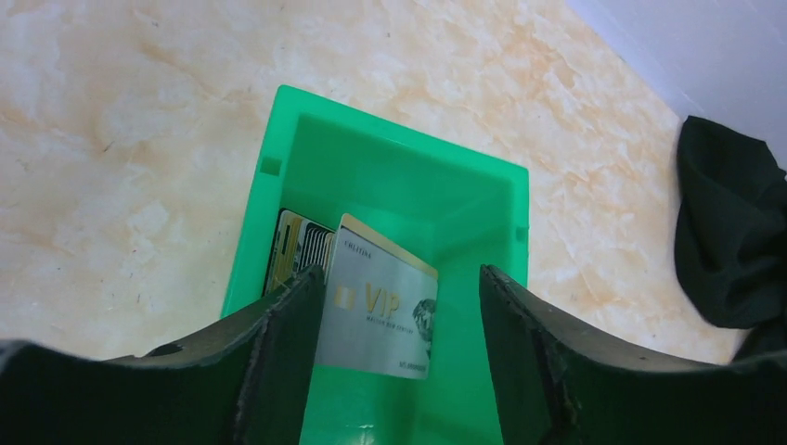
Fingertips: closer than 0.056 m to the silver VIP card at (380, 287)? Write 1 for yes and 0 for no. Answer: 1
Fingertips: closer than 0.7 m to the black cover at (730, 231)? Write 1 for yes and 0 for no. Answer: 1
